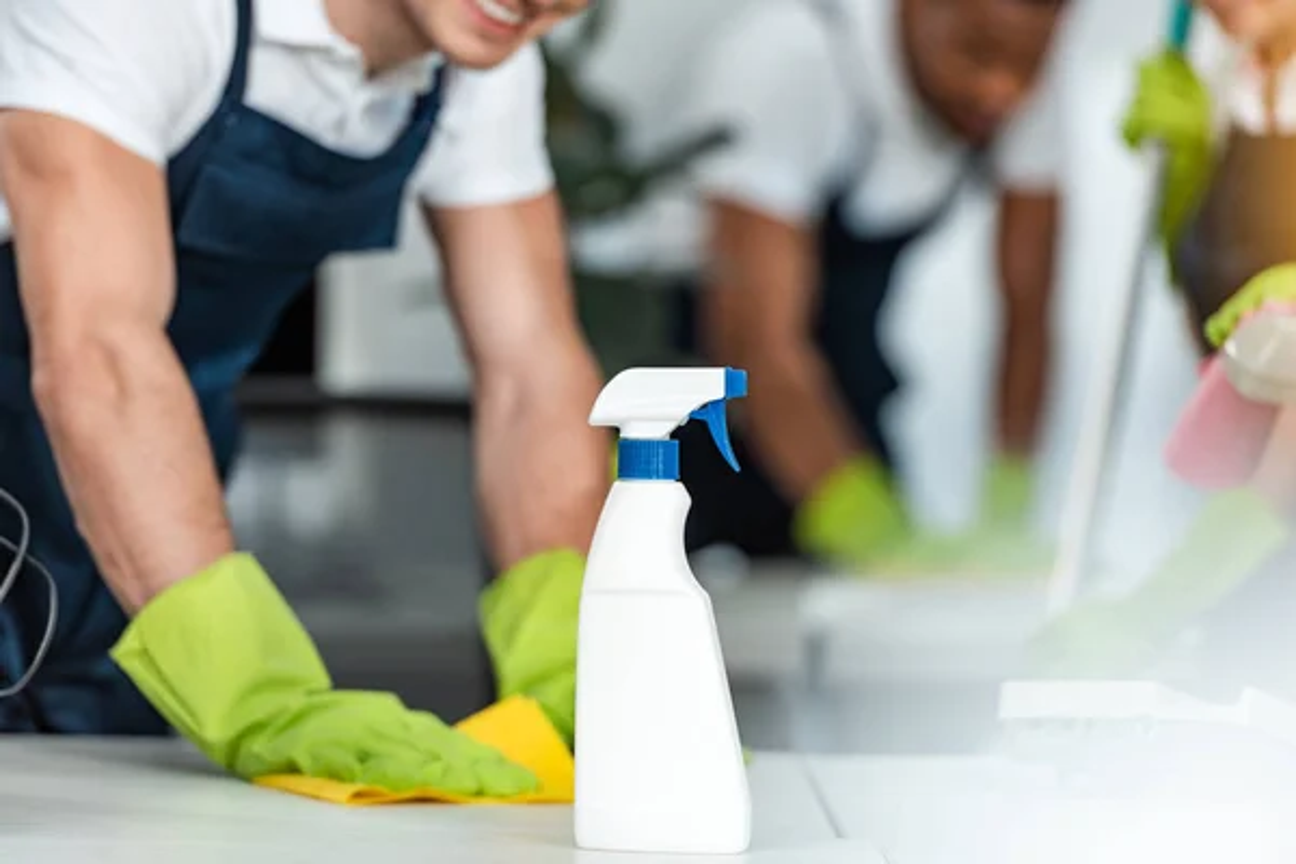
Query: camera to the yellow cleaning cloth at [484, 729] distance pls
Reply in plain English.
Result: The range from the camera to the yellow cleaning cloth at [484, 729] is 8.1ft.
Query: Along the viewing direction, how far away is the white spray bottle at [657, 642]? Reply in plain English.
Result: From the lens, the white spray bottle at [657, 642] is about 6.9ft away.
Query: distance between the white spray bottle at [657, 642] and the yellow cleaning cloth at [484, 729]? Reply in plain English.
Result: The distance of the white spray bottle at [657, 642] from the yellow cleaning cloth at [484, 729] is about 1.3ft.
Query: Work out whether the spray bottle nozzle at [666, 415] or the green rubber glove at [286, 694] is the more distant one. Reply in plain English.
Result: Comparing the green rubber glove at [286, 694] and the spray bottle nozzle at [666, 415], the more distant object is the green rubber glove.
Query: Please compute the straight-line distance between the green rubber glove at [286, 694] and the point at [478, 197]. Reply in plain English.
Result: The distance separating the green rubber glove at [286, 694] and the point at [478, 197] is roughly 1.6ft.
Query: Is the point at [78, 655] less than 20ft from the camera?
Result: yep
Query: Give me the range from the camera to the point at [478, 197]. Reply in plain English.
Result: The distance between the lens and the point at [478, 197] is 9.1ft.
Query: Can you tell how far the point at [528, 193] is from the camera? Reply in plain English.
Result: As far as I can tell, the point at [528, 193] is 9.2ft from the camera.
